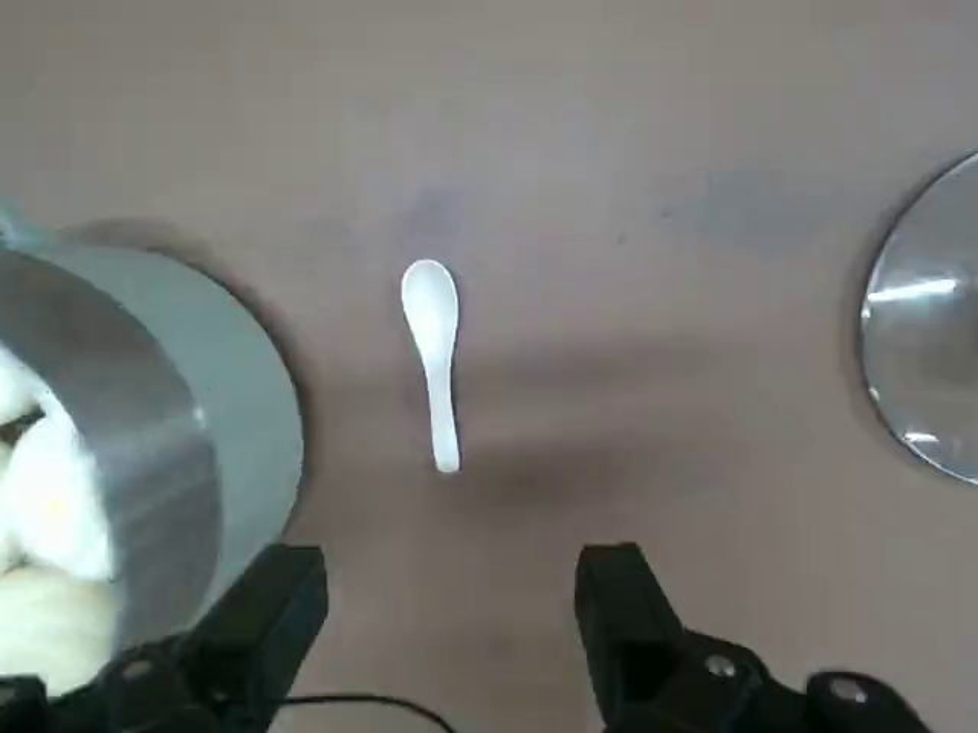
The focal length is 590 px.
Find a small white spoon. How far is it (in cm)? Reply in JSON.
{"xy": [434, 359], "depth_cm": 39.9}
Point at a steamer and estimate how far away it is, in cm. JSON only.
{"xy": [229, 397], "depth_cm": 30.9}
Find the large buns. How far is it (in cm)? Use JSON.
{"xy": [45, 504], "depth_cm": 23.3}
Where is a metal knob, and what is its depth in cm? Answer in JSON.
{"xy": [925, 335], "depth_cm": 39.1}
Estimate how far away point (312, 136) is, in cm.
38.4
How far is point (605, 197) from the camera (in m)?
0.39
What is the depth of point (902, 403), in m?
0.40
